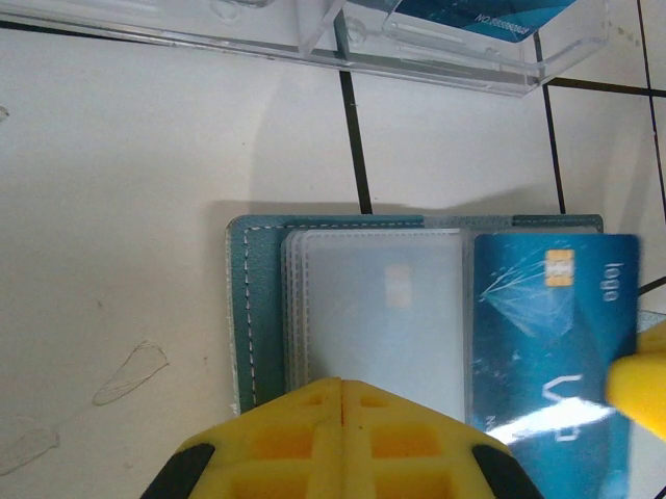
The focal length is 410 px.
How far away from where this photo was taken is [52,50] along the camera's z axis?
79 mm

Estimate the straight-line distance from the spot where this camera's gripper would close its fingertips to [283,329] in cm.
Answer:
2.1

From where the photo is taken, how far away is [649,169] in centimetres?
21.2

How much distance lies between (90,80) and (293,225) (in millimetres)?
51

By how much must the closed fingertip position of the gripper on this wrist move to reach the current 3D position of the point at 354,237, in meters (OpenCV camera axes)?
(0.004, -0.038, 0.008)

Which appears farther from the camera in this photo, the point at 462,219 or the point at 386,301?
the point at 462,219

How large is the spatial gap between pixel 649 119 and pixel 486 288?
0.177m

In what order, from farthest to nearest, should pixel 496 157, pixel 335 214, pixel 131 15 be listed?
pixel 496 157, pixel 335 214, pixel 131 15

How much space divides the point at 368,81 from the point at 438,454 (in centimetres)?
9.8

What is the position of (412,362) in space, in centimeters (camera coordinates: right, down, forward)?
(2.2, 3.0, 11.0)

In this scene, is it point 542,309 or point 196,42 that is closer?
point 196,42

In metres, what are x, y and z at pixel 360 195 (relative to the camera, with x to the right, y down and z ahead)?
(0.008, -0.016, 0.115)

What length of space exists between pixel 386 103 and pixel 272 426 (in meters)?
0.094

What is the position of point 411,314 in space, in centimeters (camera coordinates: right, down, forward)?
(2.2, 1.7, 11.1)

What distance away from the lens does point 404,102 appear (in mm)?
126

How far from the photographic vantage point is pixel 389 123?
12.2cm

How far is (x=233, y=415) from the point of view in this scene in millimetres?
93

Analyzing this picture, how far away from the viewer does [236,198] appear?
0.097 meters

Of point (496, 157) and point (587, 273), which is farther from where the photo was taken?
point (496, 157)

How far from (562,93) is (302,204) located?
0.448 feet

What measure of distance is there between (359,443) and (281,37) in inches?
3.75

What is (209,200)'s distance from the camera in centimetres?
9.3

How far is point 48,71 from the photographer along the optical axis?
78 mm

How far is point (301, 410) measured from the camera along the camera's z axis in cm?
7.6

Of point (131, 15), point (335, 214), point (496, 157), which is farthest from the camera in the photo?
point (496, 157)

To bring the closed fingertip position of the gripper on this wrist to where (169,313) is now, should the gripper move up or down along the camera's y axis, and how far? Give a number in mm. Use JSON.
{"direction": "up", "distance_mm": 21}

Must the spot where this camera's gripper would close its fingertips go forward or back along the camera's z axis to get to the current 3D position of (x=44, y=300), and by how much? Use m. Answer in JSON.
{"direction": "back", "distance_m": 0.018}
